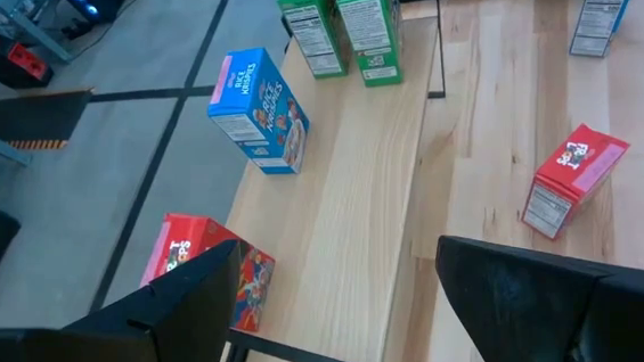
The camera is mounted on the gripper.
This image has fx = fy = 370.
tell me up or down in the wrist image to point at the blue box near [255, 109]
up
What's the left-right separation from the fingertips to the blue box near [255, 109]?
left 53 millimeters
